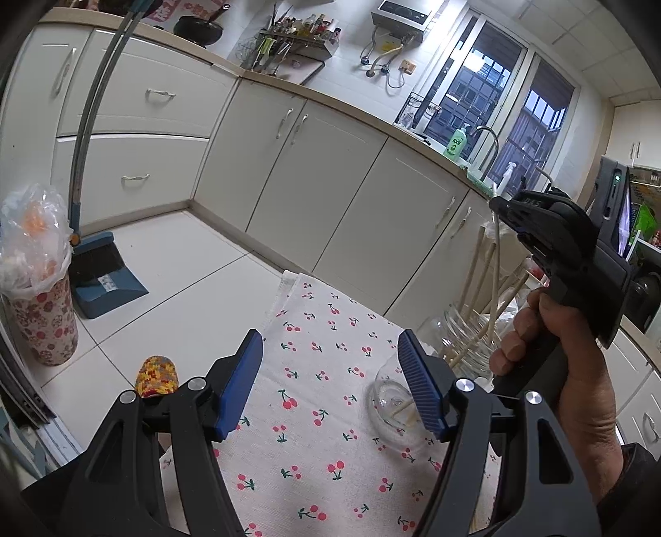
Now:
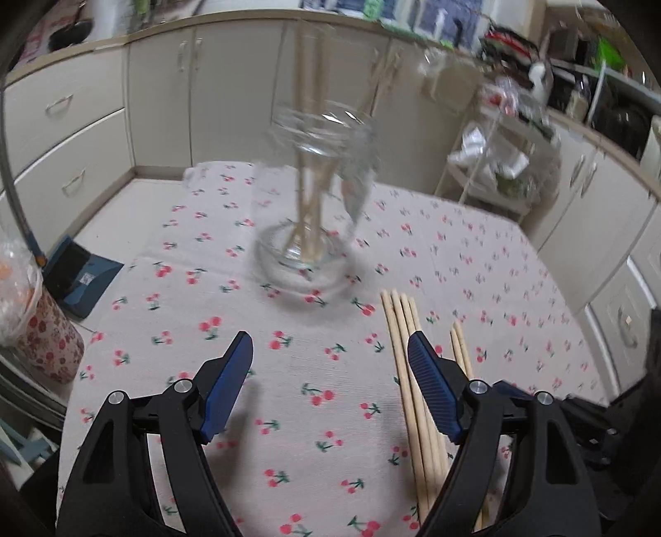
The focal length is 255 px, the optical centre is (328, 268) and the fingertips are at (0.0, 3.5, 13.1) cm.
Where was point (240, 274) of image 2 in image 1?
[357, 426]
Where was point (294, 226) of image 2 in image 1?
[406, 400]
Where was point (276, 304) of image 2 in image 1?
[383, 456]
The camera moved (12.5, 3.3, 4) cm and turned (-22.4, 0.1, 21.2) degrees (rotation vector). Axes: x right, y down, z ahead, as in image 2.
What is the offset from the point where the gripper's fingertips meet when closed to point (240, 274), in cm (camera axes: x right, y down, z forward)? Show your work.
Match in image 1: (357, 426)
Lens distortion: too large to triangulate
Depth ≈ 18.7 cm
Right of the camera ≈ -6.7 cm
Down from the camera ≈ 0.5 cm
From the fingertips = (right, down, depth) − fingertips = (-6.7, 0.5, 18.7) − (0.0, 3.5, 13.1) = (-6.7, -3.0, 5.6) cm
Would closing now pinch that exact spot? no
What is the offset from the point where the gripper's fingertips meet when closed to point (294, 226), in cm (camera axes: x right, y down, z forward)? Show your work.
Match in image 1: (406, 400)
Lens distortion: too large to triangulate
Depth ≈ 18.6 cm
Right of the camera = (x − centre x) × depth / focal length = (294 − 328) × 18.6 / 255 = -2.5 cm
Down from the camera = (y − centre y) × depth / focal length = (226 − 268) × 18.6 / 255 = -3.1 cm
From the fingertips = (right, down, depth) − fingertips = (-2.5, -3.1, 18.6) − (0.0, 3.5, 13.1) = (-2.5, -6.6, 5.5) cm
Would closing now pinch that exact spot? no
